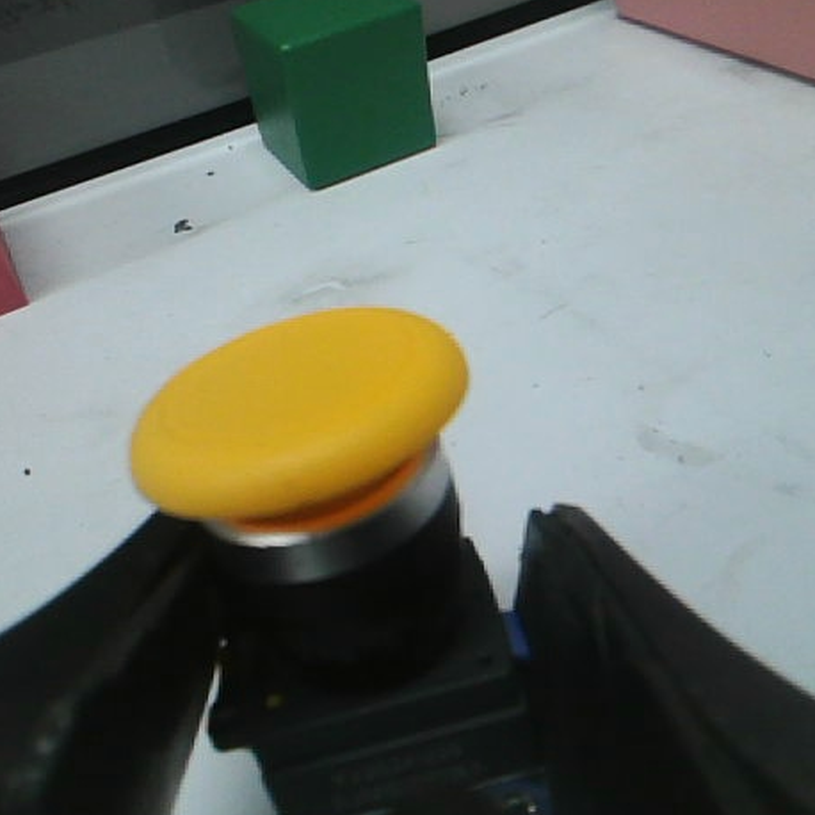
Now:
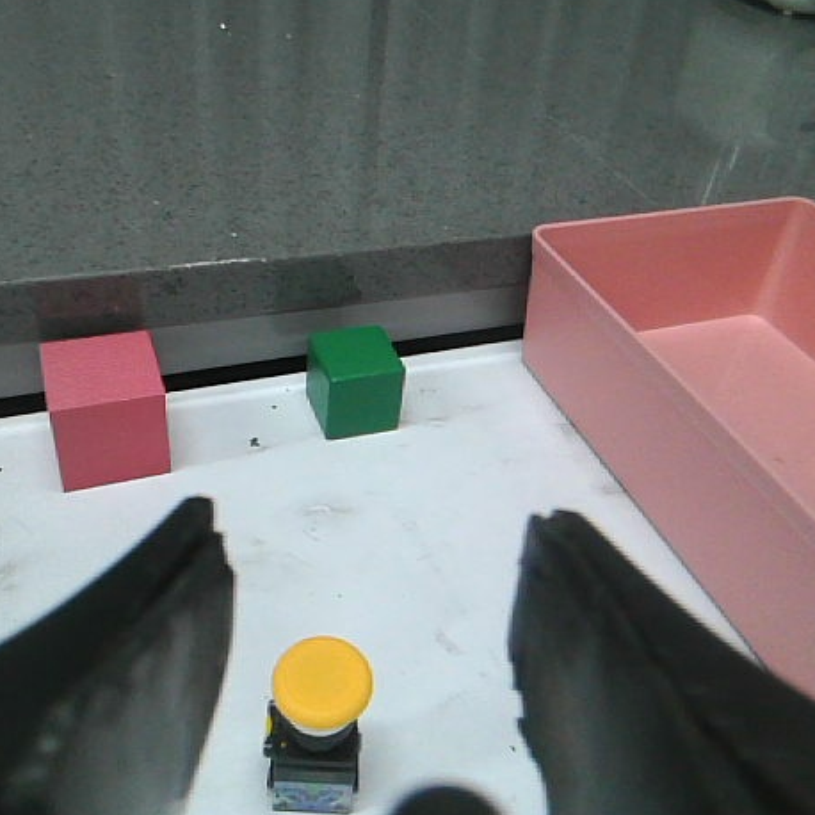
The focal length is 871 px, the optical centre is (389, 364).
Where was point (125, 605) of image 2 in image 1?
on the gripper
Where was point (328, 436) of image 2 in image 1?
[313, 186]
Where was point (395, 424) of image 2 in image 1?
[431, 140]
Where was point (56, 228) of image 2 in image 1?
out of view
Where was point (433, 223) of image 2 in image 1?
out of view
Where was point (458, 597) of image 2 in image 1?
[655, 357]
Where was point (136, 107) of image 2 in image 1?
out of view
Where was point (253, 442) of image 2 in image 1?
[179, 226]
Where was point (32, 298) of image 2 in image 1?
out of view
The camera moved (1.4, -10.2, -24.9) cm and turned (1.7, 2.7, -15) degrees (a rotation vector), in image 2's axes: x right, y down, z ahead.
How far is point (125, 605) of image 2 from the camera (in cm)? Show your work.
Match in image 1: it moves with the camera, so can't triangulate
Depth: about 8.7 cm
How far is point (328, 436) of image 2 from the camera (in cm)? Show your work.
Match in image 1: (313, 186)
Lens distortion: small
Corrected for the turn = (313, 186) rotated by (-1.7, -2.7, 15) degrees = (318, 193)
Disparity in y = 193 - 436 = -243 px
Pixels from centre = 193 - 364 = -171 px
Depth = (focal length * move down - pixels from centre * move ahead) / disparity = (871 * (-10.2) - (-171) * (-24.9)) / (-243) = (-8884.2 - 4257.9) / (-243) = -13142.1 / (-243) = 54.1 cm
